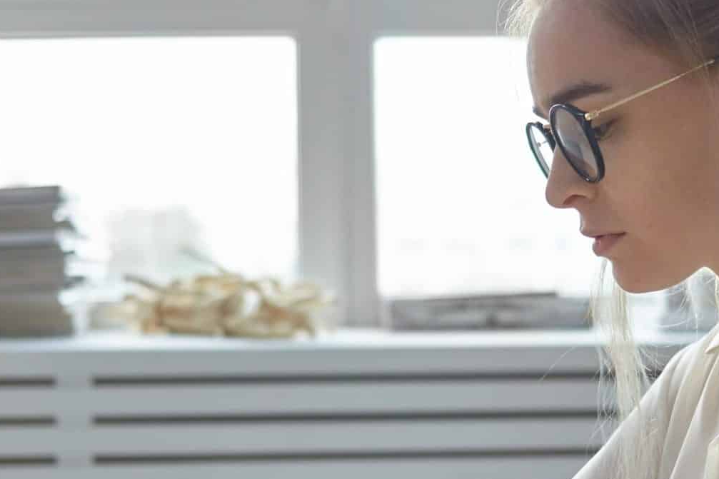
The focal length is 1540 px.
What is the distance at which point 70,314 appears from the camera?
2.18 metres

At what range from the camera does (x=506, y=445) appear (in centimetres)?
204

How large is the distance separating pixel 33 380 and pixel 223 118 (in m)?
0.58

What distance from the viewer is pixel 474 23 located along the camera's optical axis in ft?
7.97

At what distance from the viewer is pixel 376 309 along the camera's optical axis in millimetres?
2414

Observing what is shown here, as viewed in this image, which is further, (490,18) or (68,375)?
(490,18)

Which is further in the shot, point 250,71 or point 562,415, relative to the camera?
point 250,71

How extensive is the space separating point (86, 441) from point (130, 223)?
0.50 metres

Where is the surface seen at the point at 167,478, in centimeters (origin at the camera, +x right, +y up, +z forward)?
(-25, -32, 203)

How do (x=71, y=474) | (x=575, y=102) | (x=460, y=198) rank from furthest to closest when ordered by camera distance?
(x=460, y=198)
(x=71, y=474)
(x=575, y=102)

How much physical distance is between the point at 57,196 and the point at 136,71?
1.12 ft

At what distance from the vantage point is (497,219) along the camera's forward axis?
2418mm

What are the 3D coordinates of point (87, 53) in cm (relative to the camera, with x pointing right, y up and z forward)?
(-42, 29, 245)

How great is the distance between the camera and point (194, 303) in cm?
218

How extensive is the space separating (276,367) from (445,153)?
0.55 meters

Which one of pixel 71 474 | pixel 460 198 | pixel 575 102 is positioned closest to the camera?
pixel 575 102

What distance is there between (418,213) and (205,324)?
0.43m

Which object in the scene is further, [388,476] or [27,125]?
[27,125]

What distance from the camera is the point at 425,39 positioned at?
244 cm

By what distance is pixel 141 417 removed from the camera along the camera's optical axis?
2.05 meters

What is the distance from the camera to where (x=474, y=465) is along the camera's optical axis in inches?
80.3

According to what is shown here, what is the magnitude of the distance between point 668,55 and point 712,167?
81mm

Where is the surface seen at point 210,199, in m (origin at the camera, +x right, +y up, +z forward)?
(-0.23, 0.06, 2.45)
